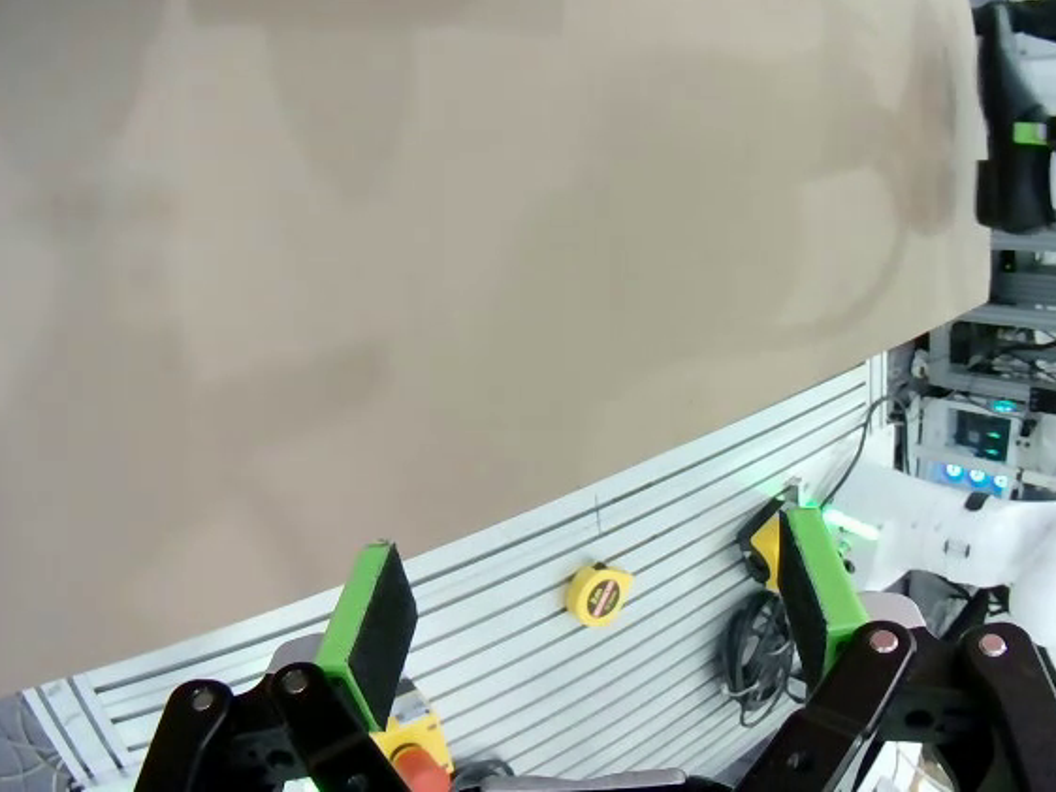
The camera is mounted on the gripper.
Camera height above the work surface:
34 cm
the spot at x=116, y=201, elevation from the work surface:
0 cm
